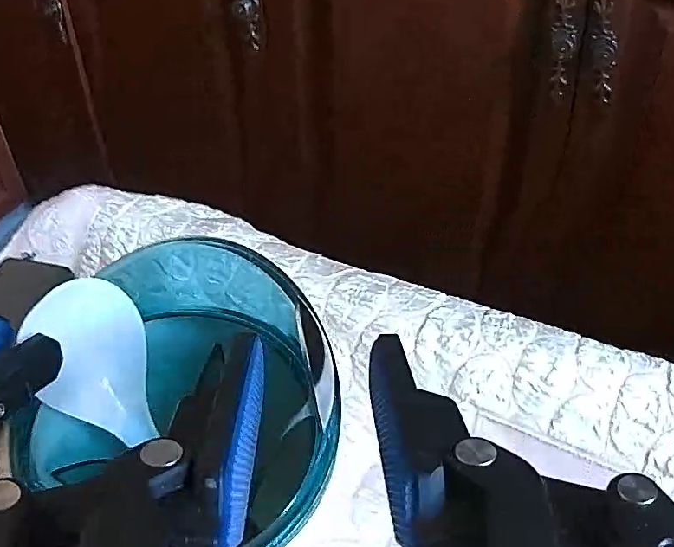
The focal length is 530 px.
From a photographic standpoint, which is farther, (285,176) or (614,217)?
(285,176)

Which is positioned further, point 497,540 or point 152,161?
point 152,161

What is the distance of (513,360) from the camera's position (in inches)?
10.34

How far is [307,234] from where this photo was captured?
0.88 metres

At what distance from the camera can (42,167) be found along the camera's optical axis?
1.10 metres

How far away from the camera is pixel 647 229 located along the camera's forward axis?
61.0cm

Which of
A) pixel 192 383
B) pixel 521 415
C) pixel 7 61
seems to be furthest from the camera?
pixel 7 61

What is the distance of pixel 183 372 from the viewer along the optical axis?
212 millimetres

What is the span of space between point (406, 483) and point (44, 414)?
0.16 meters

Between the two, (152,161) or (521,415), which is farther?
(152,161)

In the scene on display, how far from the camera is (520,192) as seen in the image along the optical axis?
66.2 centimetres

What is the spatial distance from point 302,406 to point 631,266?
2.077ft

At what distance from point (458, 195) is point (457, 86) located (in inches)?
6.19

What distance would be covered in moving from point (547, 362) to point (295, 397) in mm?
141

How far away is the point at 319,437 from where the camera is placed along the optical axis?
16.4 centimetres

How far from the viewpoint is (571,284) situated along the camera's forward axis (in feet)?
2.37

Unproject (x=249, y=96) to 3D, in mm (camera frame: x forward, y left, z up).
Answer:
(731, 124, 253)

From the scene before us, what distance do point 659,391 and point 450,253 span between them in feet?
1.80

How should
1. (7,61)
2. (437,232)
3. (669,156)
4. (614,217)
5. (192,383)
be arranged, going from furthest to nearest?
(7,61), (437,232), (614,217), (669,156), (192,383)

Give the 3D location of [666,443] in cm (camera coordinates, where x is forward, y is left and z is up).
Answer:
(22.6, -16.8, -9.1)

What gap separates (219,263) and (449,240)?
607mm

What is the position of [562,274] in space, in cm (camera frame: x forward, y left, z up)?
(71.6, -32.1, -0.7)

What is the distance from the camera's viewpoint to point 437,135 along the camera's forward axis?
657mm
